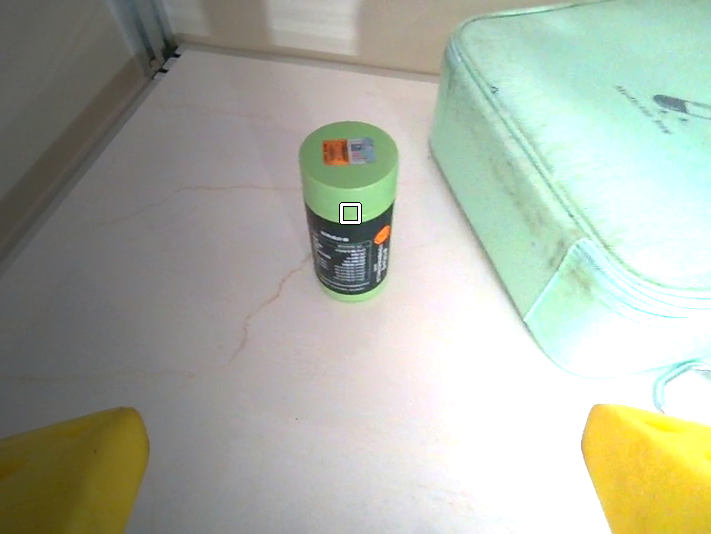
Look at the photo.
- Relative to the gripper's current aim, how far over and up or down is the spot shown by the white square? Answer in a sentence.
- The sideways and vertical offset from the gripper's axis to the spot shown by the white square is 0.2 inches left and 0.1 inches up.
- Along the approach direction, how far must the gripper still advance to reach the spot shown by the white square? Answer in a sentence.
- The approach-axis offset between the TCP and the spot shown by the white square is 5.4 inches.
